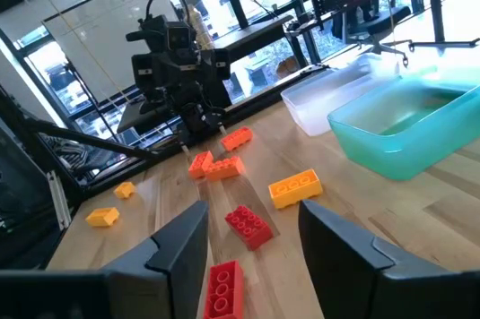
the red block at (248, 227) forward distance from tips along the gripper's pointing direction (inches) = 8.1
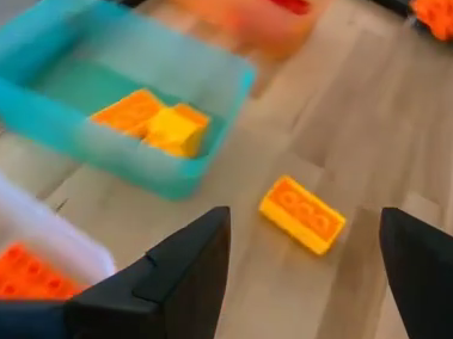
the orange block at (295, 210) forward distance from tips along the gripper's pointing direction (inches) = 7.5
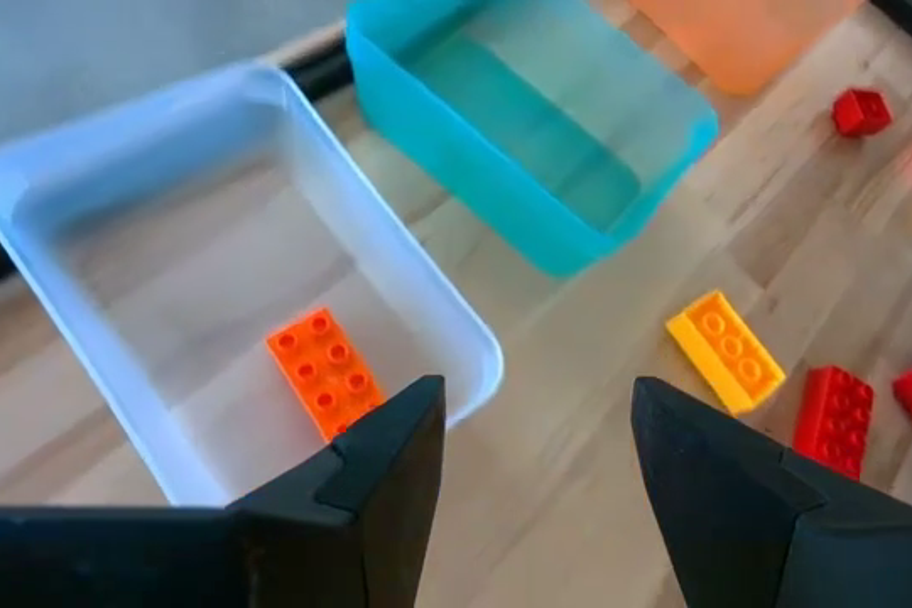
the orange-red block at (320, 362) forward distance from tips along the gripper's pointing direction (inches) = 5.0
